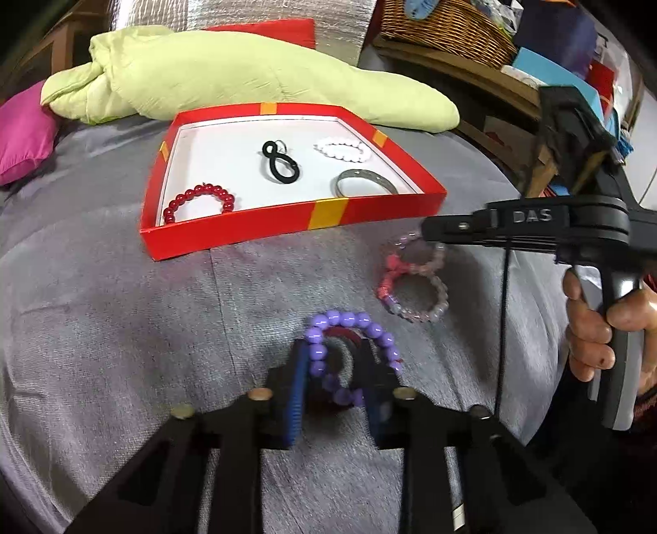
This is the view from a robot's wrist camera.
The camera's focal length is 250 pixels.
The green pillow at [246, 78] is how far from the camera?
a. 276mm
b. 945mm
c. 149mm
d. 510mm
a
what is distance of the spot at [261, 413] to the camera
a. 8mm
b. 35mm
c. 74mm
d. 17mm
c
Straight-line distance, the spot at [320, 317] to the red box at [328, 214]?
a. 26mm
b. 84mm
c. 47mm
b
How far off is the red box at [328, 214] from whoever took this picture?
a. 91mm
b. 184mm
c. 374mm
b
